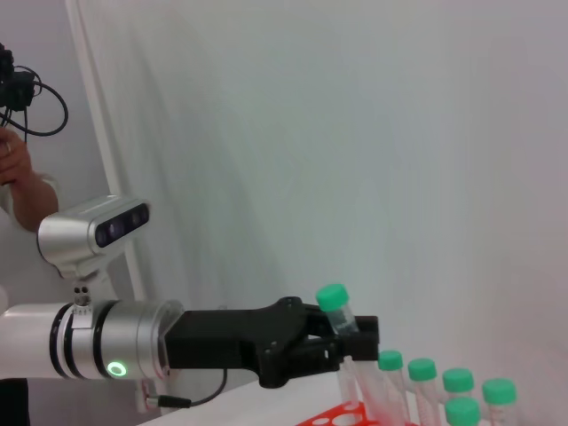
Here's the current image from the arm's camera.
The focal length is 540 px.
> Estimate the distance from the camera to pixel column 140, row 160. Use metres. A rough figure will do. Use a full sentence.
Pixel column 140, row 160 lies at roughly 1.5 metres from the camera.
> Find the depth of pixel column 185, row 265. Use metres. A rough figure will do. Use a full sentence.
The camera sees pixel column 185, row 265 at a depth of 1.4 metres.
> Along the viewing direction, how far away is pixel column 168, row 199? Use metres. A rough figure will do. Use a full sentence.
Pixel column 168, row 199 lies at roughly 1.4 metres from the camera.
> Need to know if pixel column 390, row 25 is further from the camera than pixel column 169, row 289.
No.
> What's the depth to pixel column 185, row 178? Use metres. A rough figure will do. Use a full sentence.
Looking through the camera, pixel column 185, row 178 is about 1.3 metres away.
> How far is pixel column 225, row 39 from me, looking through this camera? Use metres. A rough figure will do. Use a full sentence.
The camera depth at pixel column 225, row 39 is 1.0 metres.
